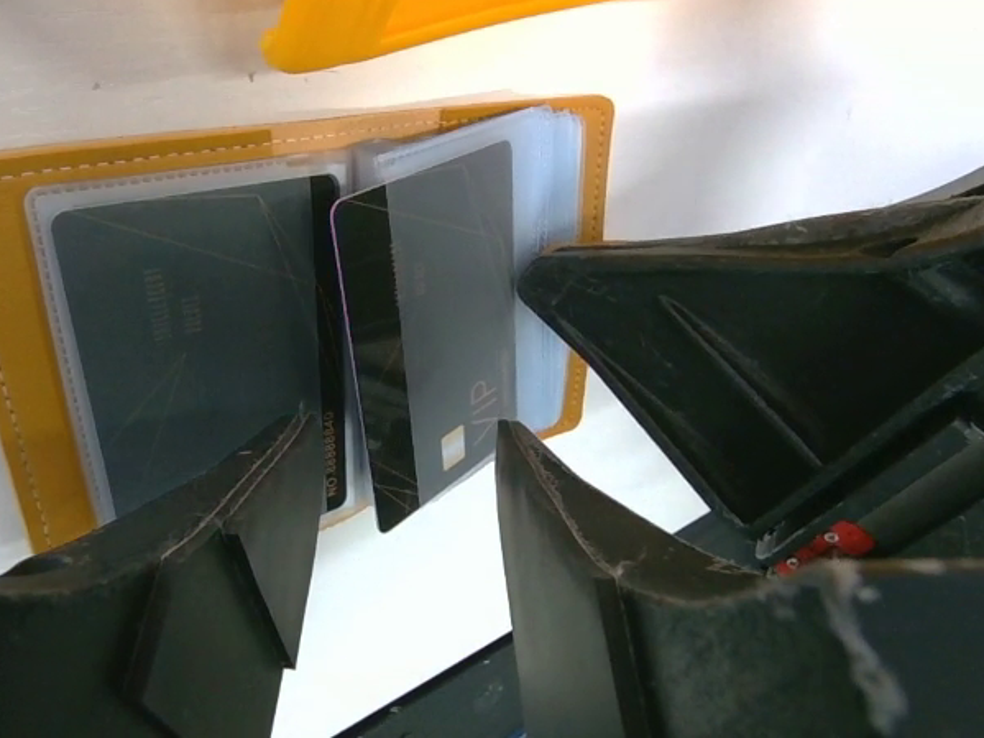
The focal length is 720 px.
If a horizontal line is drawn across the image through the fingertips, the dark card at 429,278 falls above it.
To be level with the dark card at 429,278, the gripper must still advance 4.0 cm.
